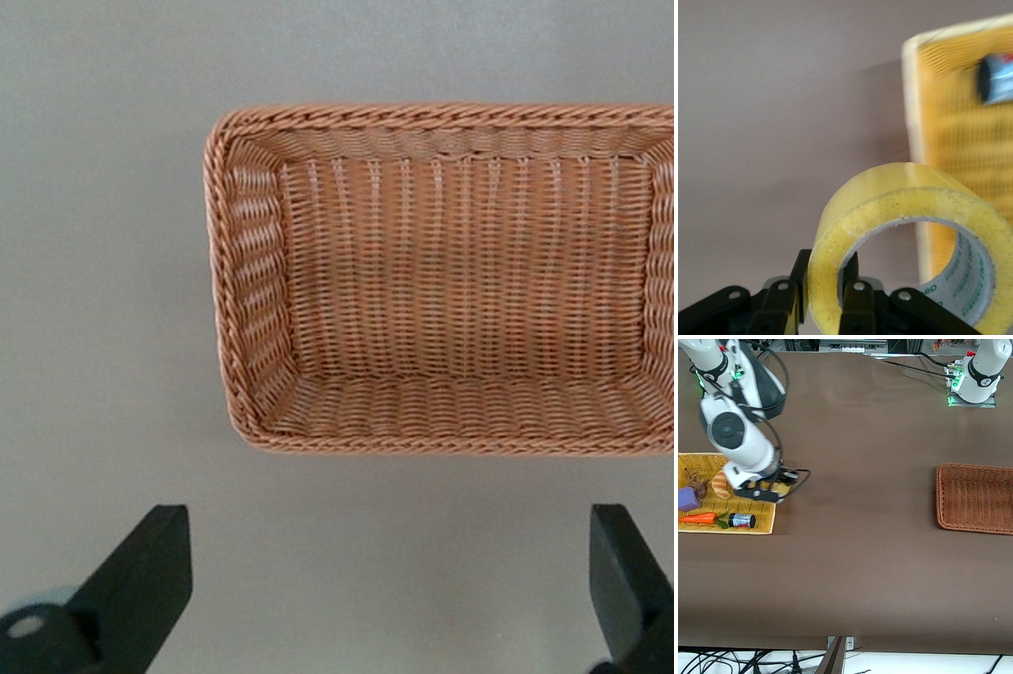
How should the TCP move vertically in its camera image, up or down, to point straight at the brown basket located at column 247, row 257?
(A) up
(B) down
(A) up
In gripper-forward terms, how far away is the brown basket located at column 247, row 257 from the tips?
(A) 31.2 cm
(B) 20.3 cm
(A) 31.2 cm
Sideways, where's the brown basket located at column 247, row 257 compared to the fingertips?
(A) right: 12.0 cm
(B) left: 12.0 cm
(B) left: 12.0 cm
